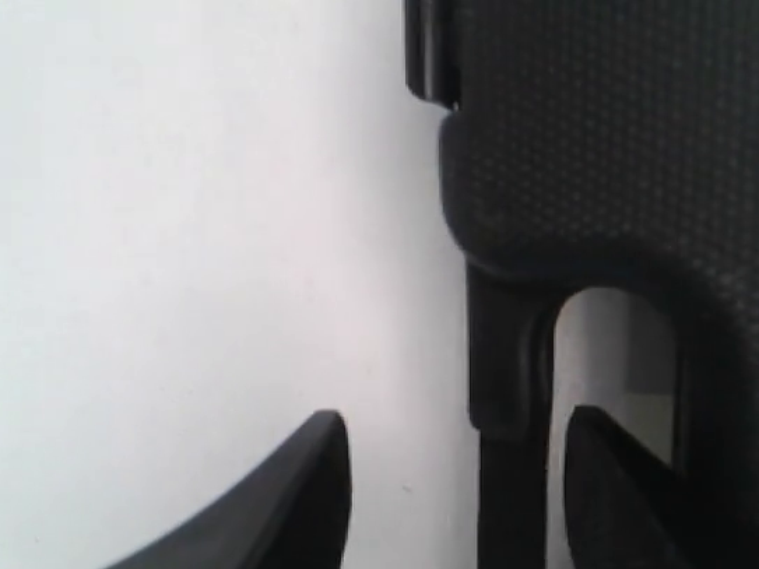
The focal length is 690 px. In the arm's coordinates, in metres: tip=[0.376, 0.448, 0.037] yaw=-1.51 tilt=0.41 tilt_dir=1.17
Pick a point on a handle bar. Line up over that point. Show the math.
Handle bar: pixel (509, 378)
Where the gripper would land: (519, 421)
Gap right in the picture ≈ 0.009 m
Gap up in the picture ≈ 0.022 m
Picture right, in the arm's axes = (cos(yaw), sin(yaw)) = (cos(-1.51), sin(-1.51)) = (0.061, -0.998)
Picture up, in the arm's axes = (-sin(yaw), cos(yaw)) = (0.998, 0.061)
Move = gap right * picture right + gap up * picture up = 0.009 * (0.061, -0.998) + 0.022 * (0.998, 0.061) = (0.023, -0.008) m
New position = tip + move = (0.376, 0.448) + (0.023, -0.008) = (0.399, 0.440) m
Distance to move = sqrt(0.023^2 + (-0.008)^2) = 0.024 m
Lined up before moving (within 0.02 m)? 0.024 >= 0.02, so no
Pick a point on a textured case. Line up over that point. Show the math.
Textured case: pixel (670, 141)
Where the gripper would land: (519, 421)
Gap right in the picture ≈ 0.032 m
Gap up in the picture ≈ 0.059 m
Picture right, in the arm's axes = (cos(yaw), sin(yaw)) = (cos(-1.51), sin(-1.51)) = (0.061, -0.998)
Picture up, in the arm's axes = (-sin(yaw), cos(yaw)) = (0.998, 0.061)
Move = gap right * picture right + gap up * picture up = 0.032 * (0.061, -0.998) + 0.059 * (0.998, 0.061) = (0.061, -0.028) m
New position = tip + move = (0.376, 0.448) + (0.061, -0.028) = (0.437, 0.420) m
Distance to move = sqrt(0.061^2 + (-0.028)^2) = 0.067 m
Lined up before moving (within 0.02 m)? 0.067 >= 0.02, so no
